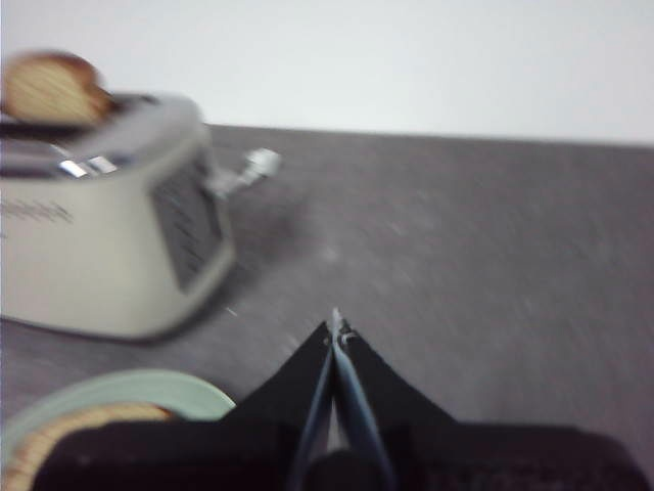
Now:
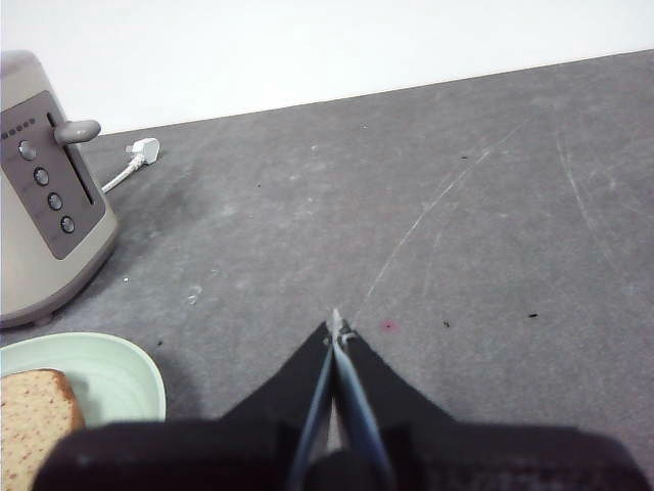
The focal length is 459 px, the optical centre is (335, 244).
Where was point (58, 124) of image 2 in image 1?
[202, 170]
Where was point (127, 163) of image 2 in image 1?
[246, 170]
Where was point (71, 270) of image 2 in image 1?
[187, 301]
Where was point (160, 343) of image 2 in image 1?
hidden
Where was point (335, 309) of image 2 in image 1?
hidden
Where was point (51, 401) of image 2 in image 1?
hidden
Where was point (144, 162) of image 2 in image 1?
[262, 174]
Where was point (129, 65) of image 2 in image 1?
[262, 70]
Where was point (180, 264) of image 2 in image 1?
[281, 308]
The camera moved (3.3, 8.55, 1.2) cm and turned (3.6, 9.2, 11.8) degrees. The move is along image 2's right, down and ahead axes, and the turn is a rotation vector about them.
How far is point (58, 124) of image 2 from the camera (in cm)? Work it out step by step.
In image 1: (202, 170)
Lens distortion: small
Corrected for the turn = (202, 170) rotated by (-3.6, -9.2, -11.8) degrees = (109, 234)
Disparity in y = 234 - 124 = 110 px
Pixels from centre = 234 - 244 = -10 px
Depth = (focal length × move down - pixels from centre × move ahead) / disparity = (459 × 8.55 - (-10) × 1.2) / 110 = (3924.45 - (-12)) / 110 = 3936.45 / 110 = 35.8 cm
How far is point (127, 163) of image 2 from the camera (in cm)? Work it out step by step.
In image 1: (246, 170)
Lens distortion: small
Corrected for the turn = (246, 170) rotated by (-3.6, -9.2, -11.8) degrees = (157, 225)
Disparity in y = 225 - 163 = 62 px
Pixels from centre = 225 - 244 = -19 px
Depth = (focal length × move down - pixels from centre × move ahead) / disparity = (459 × 8.55 - (-19) × 1.2) / 62 = (3924.45 - (-22.8)) / 62 = 3947.25 / 62 = 63.7 cm
